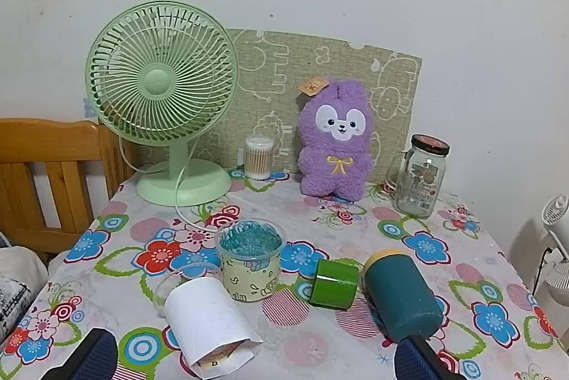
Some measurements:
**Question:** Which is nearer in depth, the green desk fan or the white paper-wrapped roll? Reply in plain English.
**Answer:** Of the green desk fan and the white paper-wrapped roll, the camera is closer to the white paper-wrapped roll.

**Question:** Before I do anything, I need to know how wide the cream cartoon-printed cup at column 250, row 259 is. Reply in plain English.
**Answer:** The estimated width of the cream cartoon-printed cup at column 250, row 259 is 6.3 cm.

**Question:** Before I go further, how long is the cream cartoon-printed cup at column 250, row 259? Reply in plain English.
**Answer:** Based on the photo, the length of the cream cartoon-printed cup at column 250, row 259 is estimated at 9.6 cm.

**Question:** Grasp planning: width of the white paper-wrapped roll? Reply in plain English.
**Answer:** The span of the white paper-wrapped roll from edge to edge is 6.4 cm.

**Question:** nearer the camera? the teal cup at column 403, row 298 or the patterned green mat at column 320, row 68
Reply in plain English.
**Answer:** Between the teal cup at column 403, row 298 and the patterned green mat, the one that comes first in depth is the teal cup.

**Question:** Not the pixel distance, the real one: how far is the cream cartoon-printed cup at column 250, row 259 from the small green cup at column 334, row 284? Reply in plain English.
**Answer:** From the cream cartoon-printed cup at column 250, row 259 to the small green cup at column 334, row 284 it is 9.7 cm.

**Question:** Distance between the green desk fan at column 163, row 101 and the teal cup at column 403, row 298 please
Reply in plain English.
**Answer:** In the real scene, the green desk fan and the teal cup at column 403, row 298 are separated by 38.7 cm, point to point.

